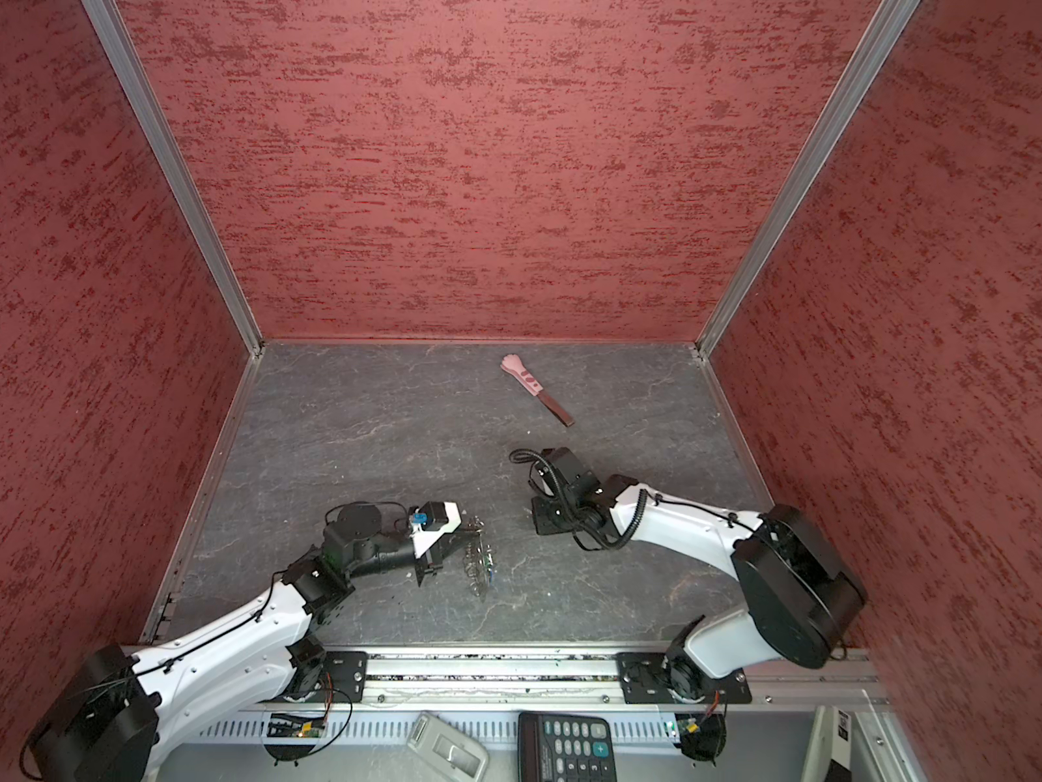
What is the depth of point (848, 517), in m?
0.817
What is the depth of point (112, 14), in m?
0.725
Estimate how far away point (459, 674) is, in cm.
76.4
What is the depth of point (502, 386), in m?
1.153
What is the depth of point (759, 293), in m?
1.070
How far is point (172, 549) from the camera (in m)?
0.932
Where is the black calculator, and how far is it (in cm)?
(551, 746), 67.6 cm
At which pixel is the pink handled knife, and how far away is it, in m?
(512, 363), 1.153 m
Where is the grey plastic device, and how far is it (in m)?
(454, 753), 0.682 m
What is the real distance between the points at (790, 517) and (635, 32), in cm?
74.3
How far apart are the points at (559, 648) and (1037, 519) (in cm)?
62.9
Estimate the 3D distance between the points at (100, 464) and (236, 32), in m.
0.712
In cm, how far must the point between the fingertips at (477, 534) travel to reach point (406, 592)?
21.9
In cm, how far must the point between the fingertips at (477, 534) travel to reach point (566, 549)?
25.7
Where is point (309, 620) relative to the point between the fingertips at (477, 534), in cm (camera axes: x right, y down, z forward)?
-21.1, 6.2, -14.5
